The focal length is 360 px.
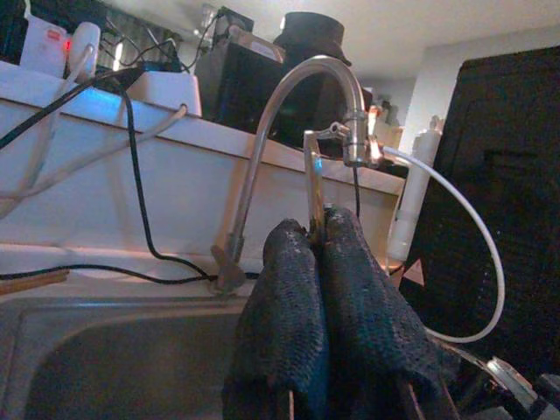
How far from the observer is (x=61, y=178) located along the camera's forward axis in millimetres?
399

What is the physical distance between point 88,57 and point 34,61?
7.0 centimetres

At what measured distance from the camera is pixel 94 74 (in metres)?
0.40

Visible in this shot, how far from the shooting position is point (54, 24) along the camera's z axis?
16.23 inches

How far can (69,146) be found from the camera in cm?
40.0

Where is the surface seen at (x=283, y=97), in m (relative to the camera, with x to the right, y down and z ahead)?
(0.002, -0.153, 0.460)

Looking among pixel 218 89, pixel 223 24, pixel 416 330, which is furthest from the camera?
pixel 223 24

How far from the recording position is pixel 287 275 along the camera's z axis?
68mm

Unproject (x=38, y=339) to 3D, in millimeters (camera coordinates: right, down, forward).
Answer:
(-225, 114, 326)

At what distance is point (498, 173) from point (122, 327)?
530mm

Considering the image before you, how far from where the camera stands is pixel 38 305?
0.37 metres

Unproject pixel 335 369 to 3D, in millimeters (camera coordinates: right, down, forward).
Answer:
(9, 27, 61)

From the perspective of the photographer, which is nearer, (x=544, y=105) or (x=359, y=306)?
(x=359, y=306)

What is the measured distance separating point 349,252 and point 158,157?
42.8 cm

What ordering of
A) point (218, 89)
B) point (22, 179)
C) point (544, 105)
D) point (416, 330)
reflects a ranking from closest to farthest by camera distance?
point (416, 330) → point (22, 179) → point (544, 105) → point (218, 89)

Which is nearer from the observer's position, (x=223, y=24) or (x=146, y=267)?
(x=146, y=267)

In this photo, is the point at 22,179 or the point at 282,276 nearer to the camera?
the point at 282,276

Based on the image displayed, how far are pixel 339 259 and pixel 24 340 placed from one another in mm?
360

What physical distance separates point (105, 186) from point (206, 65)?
1.104ft

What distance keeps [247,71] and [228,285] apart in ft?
1.17

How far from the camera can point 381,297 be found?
0.208 feet

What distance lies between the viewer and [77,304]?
0.39 metres

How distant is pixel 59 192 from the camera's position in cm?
40.8
